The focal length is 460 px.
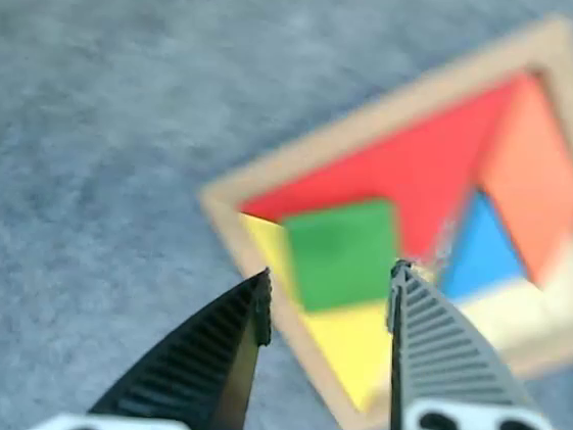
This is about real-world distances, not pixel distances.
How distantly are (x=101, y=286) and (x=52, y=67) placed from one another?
78 mm

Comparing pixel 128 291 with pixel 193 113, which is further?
pixel 128 291

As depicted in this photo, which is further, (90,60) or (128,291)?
(128,291)

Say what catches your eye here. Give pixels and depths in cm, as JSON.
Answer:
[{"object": "green square", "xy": [341, 252], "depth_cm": 14.5}]

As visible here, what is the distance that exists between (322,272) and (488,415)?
79mm

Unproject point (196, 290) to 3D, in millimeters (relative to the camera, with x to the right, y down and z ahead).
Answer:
(-34, 28, 173)

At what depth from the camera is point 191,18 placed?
139 mm

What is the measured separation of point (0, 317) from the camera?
0.598ft

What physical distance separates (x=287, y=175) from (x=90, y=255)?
3.17 inches

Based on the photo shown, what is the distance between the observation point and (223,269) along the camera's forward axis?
0.169 metres

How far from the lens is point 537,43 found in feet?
0.419

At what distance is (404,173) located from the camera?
0.142 m

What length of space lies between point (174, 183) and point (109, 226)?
29 millimetres

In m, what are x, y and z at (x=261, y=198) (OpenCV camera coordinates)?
(-0.008, -0.005, 0.149)

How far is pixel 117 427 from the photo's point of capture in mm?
74

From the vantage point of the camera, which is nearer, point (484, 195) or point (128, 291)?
point (484, 195)

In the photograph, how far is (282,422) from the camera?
0.637 feet

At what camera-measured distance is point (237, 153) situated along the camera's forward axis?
0.153m
